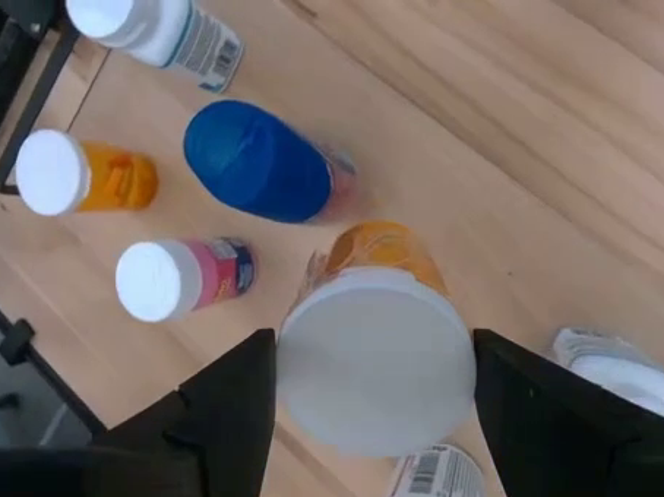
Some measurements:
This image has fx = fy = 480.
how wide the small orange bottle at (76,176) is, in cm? Somewhere near 3.6 cm.
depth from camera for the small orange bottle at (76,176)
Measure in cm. Its depth is about 24.4 cm.
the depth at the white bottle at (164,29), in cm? Depth: 22.4 cm.
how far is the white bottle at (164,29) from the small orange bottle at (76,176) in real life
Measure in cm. approx 8.6 cm
